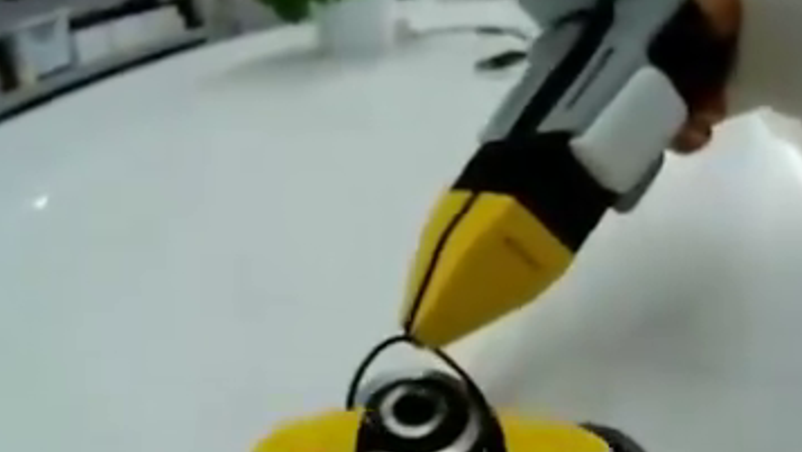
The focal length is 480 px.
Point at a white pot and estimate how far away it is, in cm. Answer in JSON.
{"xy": [353, 25], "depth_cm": 73.8}
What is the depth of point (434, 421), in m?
0.13
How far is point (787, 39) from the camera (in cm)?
12.8
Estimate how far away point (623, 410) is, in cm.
14.5
